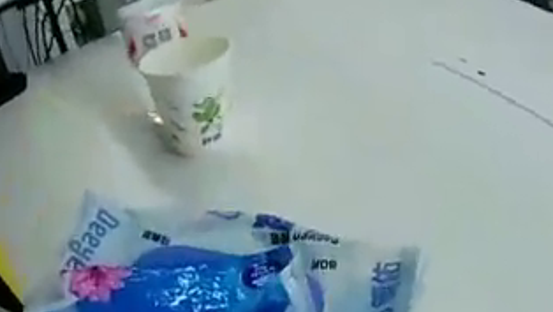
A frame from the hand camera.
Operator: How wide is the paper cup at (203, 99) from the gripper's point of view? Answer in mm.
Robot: 55
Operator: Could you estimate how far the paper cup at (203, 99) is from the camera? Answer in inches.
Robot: 10.3
